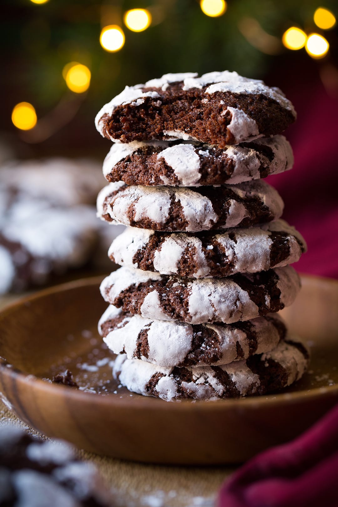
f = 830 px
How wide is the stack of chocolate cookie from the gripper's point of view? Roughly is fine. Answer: 6 cm.
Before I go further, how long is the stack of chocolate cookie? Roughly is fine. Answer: 11 cm.
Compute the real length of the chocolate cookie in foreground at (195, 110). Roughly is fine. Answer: 6 cm.
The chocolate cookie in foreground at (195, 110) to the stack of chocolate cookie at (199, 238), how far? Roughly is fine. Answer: 4 cm.
